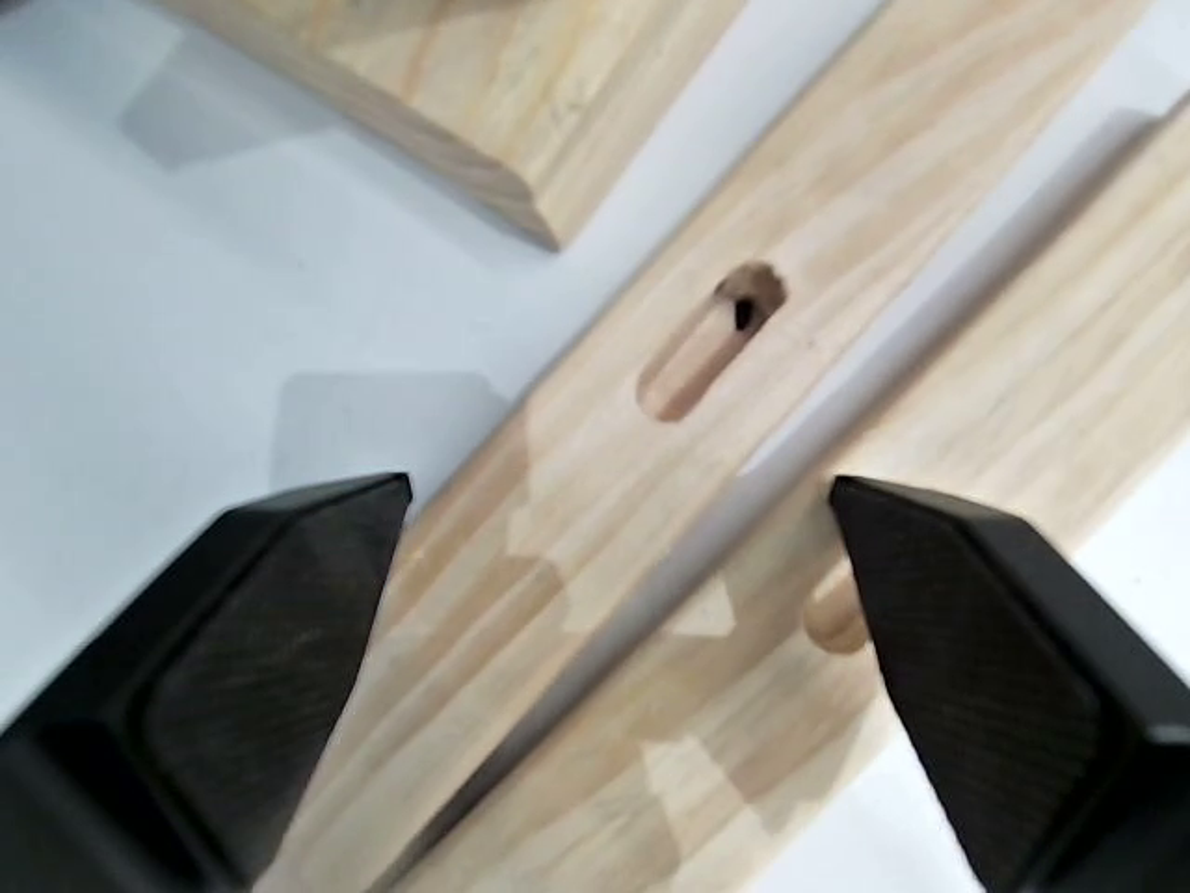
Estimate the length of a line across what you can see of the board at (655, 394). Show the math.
Actual size ≈ 3.7 cm
Edges: (588, 334), (738, 468)
Size in the image = √((738 − 588)² + (468 − 334)²) = 201 px
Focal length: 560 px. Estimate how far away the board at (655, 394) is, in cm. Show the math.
Depth = focal length × actual size ÷ size in the image = 560 × 3.7 ÷ 201 = 10.3 cm
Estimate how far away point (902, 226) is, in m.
0.100
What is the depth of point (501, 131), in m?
0.086
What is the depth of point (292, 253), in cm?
12.6
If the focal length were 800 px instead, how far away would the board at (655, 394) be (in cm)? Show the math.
Depth = focal length × actual size ÷ size in the image = 800 × 3.7 ÷ 201 = 14.7 cm
